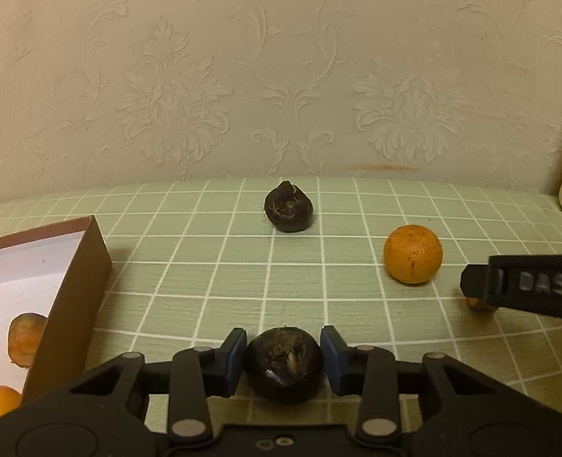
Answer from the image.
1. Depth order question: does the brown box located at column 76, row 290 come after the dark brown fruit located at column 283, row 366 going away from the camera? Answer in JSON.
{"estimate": true}
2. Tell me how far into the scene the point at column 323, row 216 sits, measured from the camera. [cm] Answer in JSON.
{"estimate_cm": 27.6}
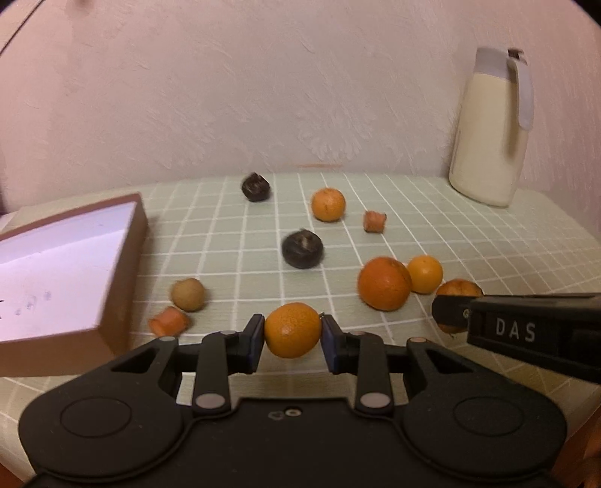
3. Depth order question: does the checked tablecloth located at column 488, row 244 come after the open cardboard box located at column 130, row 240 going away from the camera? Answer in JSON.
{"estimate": true}
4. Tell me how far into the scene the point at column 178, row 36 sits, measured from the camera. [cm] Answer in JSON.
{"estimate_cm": 30.9}
